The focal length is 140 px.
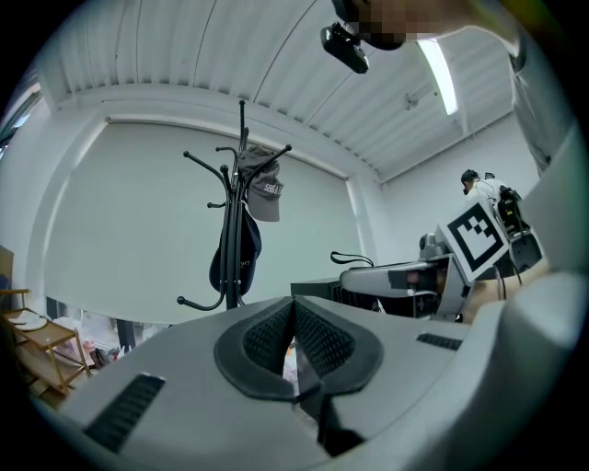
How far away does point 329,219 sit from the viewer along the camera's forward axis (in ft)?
5.71

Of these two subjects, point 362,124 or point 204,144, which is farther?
point 362,124

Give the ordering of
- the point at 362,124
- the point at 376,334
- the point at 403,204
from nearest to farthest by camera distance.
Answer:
the point at 376,334 < the point at 362,124 < the point at 403,204

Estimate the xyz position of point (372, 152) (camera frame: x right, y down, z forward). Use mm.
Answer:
(1369, -1399, 2037)

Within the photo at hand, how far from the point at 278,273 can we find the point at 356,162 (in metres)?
2.20

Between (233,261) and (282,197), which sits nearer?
(233,261)

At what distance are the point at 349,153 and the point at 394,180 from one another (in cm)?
120.5

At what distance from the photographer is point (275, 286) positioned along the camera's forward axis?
1132 mm

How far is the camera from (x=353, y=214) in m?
2.09

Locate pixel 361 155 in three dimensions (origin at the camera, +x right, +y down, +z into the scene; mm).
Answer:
(1189, -1366, 2123)

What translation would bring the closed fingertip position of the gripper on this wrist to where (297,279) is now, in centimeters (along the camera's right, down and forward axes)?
(3.1, 38.7, 115.5)

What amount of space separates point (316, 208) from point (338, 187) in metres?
0.73

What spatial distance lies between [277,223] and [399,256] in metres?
2.36

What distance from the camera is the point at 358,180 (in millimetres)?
2097

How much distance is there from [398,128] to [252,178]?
7.969 ft

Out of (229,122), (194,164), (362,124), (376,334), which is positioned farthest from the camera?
(362,124)

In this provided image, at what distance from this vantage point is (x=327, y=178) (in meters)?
1.98

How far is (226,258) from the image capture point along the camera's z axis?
0.36 m

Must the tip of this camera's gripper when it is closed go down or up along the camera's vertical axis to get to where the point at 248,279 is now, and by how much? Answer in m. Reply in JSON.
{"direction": "down", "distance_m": 0.079}

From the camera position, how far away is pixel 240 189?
427 mm

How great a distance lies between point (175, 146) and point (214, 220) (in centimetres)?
86.8

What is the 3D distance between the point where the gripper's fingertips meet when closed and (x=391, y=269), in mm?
95

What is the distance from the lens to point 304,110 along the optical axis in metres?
1.39

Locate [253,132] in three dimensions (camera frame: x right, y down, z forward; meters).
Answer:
(-0.442, -1.112, 1.311)

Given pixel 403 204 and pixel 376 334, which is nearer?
pixel 376 334

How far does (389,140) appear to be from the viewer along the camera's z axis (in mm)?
1737

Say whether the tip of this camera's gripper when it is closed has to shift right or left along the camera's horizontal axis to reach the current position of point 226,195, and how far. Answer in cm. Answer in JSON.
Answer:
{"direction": "left", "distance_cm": 22.4}
